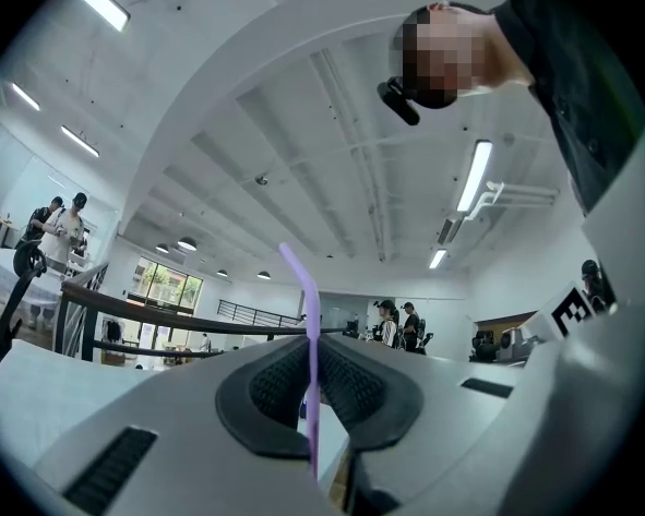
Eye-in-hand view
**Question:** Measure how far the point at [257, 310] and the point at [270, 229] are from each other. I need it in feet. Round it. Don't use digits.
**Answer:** twelve feet

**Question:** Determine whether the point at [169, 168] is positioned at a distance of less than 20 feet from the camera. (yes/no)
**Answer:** yes

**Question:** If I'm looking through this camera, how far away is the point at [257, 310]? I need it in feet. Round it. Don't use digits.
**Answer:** twenty-two feet

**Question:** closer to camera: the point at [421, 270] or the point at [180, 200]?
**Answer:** the point at [180, 200]

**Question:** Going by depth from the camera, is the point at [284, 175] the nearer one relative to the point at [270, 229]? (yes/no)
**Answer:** yes

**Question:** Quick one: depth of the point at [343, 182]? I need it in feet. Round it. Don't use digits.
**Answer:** ten feet

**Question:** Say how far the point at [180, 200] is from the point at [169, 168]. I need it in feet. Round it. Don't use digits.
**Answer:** four feet

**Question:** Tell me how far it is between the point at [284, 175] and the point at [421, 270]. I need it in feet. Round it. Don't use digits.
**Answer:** seventeen feet

